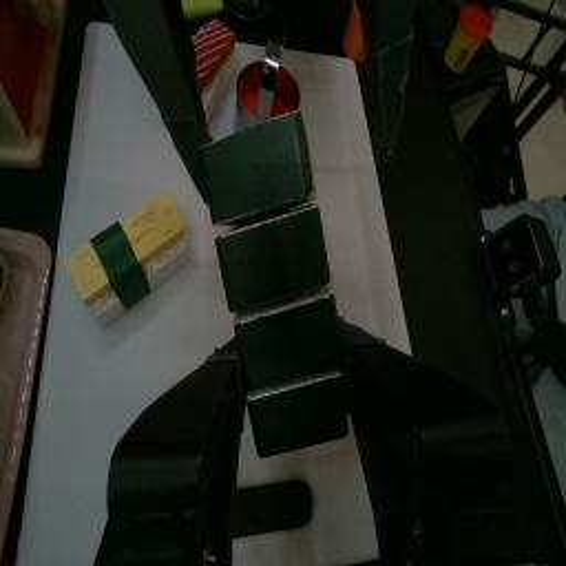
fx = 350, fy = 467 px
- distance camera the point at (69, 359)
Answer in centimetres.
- It's roughly 23.9 centimetres from the lens.
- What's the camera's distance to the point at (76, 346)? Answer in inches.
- 9.5 inches from the camera.
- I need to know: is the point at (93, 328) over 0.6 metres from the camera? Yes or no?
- No.
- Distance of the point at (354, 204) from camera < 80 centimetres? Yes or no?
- Yes.
